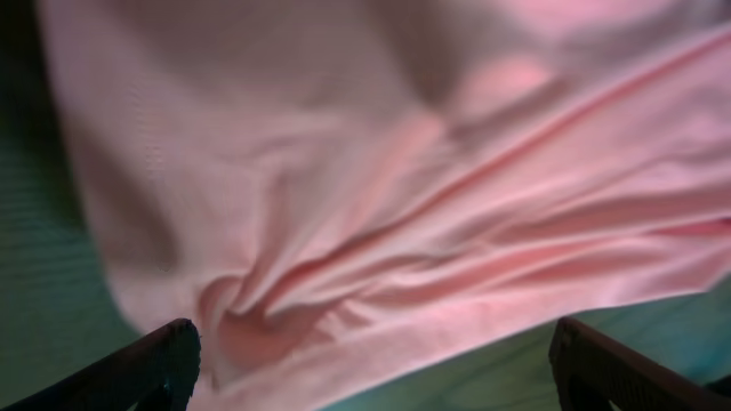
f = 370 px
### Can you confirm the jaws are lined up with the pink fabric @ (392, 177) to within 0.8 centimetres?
no

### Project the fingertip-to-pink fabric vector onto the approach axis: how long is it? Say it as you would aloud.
six centimetres

